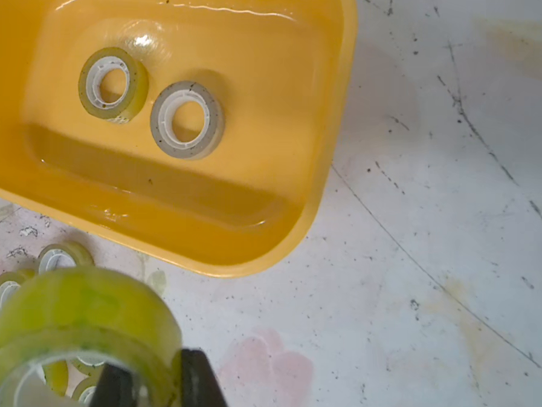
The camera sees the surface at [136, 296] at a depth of 0.091 meters.
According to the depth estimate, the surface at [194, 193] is 0.270 meters from the camera.
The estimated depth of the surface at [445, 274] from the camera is 0.257 meters.
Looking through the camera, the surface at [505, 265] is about 0.253 meters away.
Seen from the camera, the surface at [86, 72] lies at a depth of 0.258 meters.
